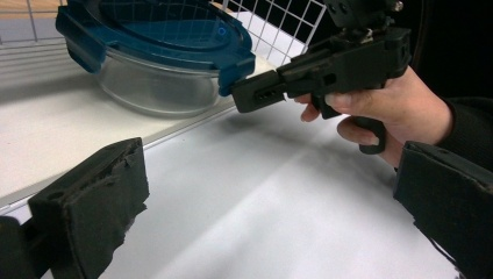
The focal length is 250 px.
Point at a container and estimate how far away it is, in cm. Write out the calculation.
Pixel: (157, 87)
Edge pixels: (72, 58), (256, 58)
Size in the image = 256 - 72 = 184 px
Real size ≈ 14.8 cm
Depth = focal length * real size / size in the image = 250 * 14.8 / 184 = 20.1 cm
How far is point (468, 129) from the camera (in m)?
0.220
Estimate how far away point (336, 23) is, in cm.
23.1
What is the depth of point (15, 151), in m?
0.160
